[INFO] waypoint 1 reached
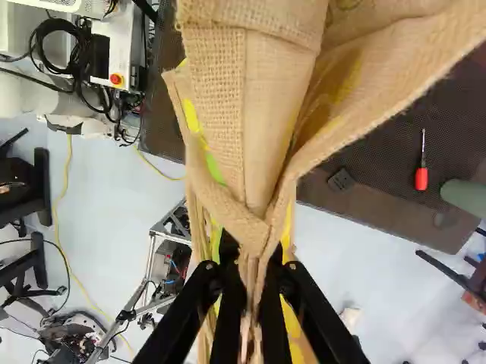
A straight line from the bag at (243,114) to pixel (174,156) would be 0.5 m long.
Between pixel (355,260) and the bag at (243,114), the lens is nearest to the bag at (243,114).
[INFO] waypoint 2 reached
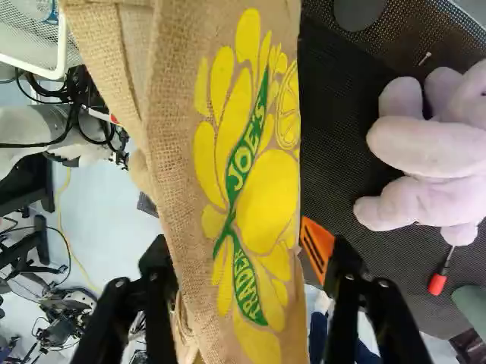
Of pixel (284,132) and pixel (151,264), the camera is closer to pixel (151,264).
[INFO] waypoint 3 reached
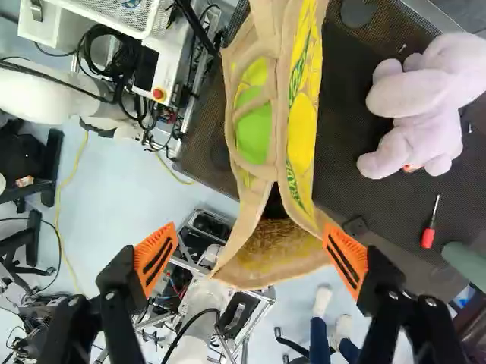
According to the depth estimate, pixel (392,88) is 0.3 m from the camera.
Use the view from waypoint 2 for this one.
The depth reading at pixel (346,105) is 0.3 m.
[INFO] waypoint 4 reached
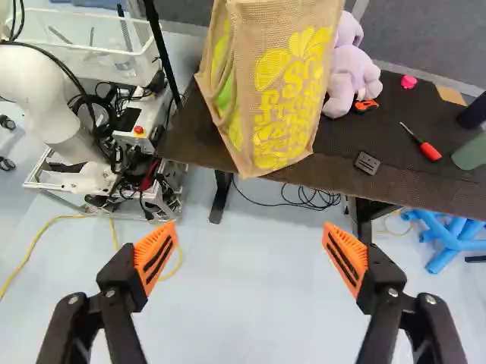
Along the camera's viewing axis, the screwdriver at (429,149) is 0.5 m out.
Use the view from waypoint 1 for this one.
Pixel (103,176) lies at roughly 1.2 m from the camera.
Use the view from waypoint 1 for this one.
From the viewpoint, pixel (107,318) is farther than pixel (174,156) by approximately 1.0 m.
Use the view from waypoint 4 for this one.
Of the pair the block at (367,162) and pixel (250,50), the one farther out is the block at (367,162).
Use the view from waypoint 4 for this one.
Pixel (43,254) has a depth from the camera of 0.9 m.
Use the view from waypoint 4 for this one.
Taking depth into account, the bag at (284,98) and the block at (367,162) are 0.3 m apart.
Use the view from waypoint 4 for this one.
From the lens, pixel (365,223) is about 1.1 m away.
